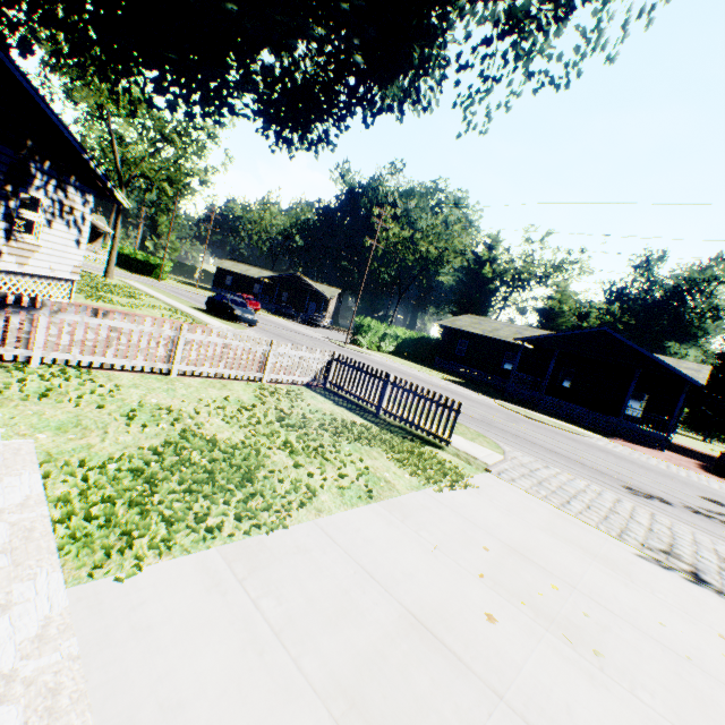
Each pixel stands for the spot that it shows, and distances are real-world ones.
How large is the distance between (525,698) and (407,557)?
5.40ft

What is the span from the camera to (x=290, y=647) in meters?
2.80

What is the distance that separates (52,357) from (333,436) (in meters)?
5.70

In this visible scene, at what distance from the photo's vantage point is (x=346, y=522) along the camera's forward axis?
4.70m

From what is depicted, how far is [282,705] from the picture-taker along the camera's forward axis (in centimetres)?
239

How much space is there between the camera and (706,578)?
6148 millimetres

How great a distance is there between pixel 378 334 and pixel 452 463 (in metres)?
27.8

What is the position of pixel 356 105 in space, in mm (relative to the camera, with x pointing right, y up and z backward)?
(-164, 6746, -9531)

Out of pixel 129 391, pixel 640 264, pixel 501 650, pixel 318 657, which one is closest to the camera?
pixel 318 657

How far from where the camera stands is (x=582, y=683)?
10.7 ft

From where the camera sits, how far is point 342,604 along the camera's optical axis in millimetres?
3363

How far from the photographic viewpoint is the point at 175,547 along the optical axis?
3.46m

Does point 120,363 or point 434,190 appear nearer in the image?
point 120,363

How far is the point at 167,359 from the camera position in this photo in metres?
8.58

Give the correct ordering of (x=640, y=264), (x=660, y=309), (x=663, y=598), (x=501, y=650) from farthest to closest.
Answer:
(x=640, y=264) > (x=660, y=309) > (x=663, y=598) > (x=501, y=650)

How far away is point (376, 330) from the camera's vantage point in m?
34.3

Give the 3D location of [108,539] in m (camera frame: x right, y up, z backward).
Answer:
(-2.33, -1.62, -3.32)

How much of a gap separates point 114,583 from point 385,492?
384 centimetres

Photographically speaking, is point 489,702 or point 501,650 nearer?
point 489,702

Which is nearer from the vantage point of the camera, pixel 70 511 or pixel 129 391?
pixel 70 511

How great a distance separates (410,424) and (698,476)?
1565cm

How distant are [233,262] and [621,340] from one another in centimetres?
5954

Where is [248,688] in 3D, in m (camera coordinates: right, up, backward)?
(-0.76, -2.18, -2.43)
